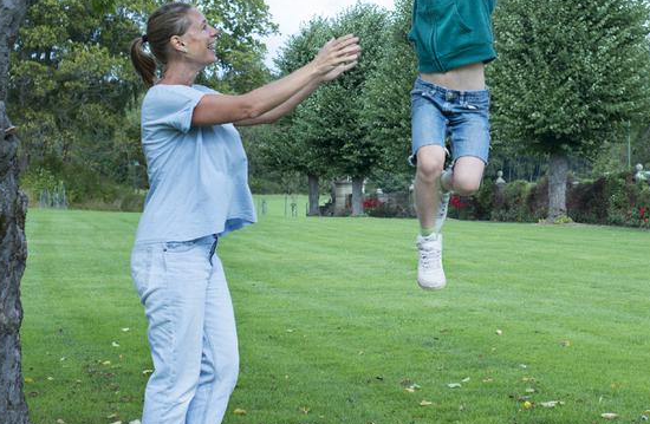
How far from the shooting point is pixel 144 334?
11.2 meters

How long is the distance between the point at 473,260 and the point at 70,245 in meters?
8.76

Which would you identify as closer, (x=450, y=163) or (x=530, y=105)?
(x=450, y=163)

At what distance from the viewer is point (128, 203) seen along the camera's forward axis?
45.2 m

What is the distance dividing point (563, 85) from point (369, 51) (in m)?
14.4

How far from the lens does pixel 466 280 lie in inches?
626

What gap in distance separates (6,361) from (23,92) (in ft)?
151

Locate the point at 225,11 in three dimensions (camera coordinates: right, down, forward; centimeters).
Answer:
(-473, -953, 4792)

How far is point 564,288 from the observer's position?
14797mm

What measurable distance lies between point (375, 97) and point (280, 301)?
32916mm

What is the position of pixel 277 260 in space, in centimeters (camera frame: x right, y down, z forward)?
(-90, 91, 1946)

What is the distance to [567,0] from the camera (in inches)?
1423

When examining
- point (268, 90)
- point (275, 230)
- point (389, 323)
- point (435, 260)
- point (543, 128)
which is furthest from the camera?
point (543, 128)

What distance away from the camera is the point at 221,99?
15.7ft

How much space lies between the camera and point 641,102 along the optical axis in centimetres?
3654

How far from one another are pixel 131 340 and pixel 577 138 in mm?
28844

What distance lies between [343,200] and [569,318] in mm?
43140

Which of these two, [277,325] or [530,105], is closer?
[277,325]

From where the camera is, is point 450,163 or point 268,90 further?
point 450,163

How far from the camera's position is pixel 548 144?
37.7m

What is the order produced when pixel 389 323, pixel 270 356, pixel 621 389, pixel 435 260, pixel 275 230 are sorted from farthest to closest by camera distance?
pixel 275 230 → pixel 389 323 → pixel 270 356 → pixel 621 389 → pixel 435 260

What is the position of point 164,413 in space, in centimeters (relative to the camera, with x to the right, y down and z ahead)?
(-78, 98, 510)

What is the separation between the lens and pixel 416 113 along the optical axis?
605 centimetres
